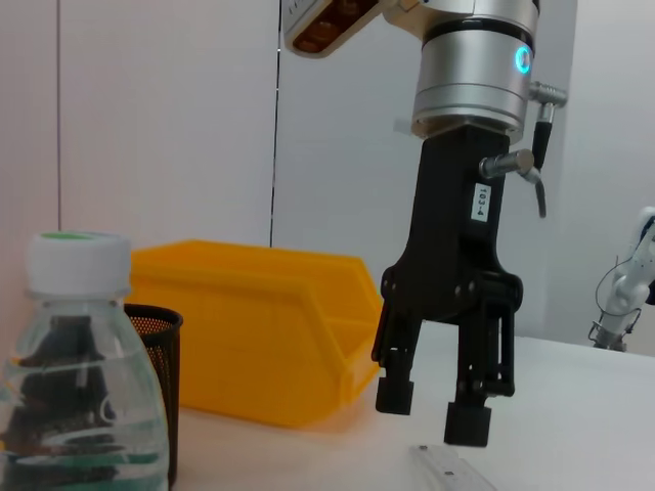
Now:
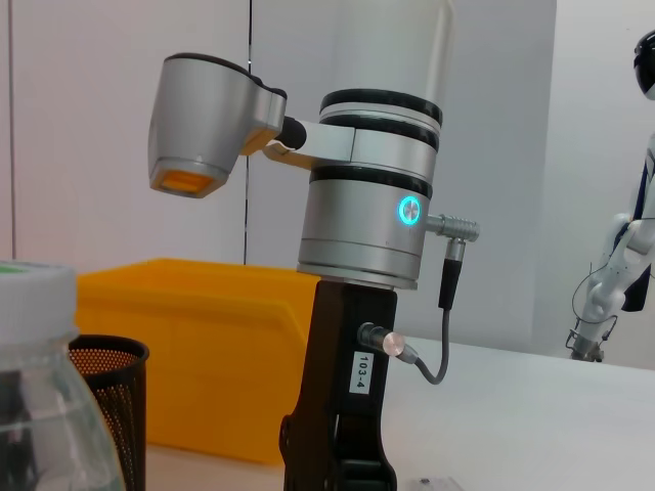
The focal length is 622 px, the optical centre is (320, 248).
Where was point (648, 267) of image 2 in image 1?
out of view
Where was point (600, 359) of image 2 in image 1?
[623, 350]
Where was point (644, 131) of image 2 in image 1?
out of view
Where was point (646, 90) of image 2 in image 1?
out of view
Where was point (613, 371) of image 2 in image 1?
[624, 359]
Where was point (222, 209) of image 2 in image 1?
[250, 193]
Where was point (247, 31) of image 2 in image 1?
[278, 21]
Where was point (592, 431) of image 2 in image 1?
[596, 411]
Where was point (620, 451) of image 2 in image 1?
[621, 431]
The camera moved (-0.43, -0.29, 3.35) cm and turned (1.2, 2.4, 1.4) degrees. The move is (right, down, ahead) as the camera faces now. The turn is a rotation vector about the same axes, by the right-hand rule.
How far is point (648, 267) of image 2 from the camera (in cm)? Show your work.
In image 1: out of view, so can't triangulate
Depth ≈ 183.8 cm
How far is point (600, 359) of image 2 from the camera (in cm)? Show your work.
In image 1: (623, 350)
Lens distortion: small
With the camera's turn undone = (623, 350) rotated by (-1.2, -2.4, -1.4) degrees = (595, 354)
Parallax in x = 595 − 600 = -5 px, too small to triangulate
Depth ≈ 192.8 cm
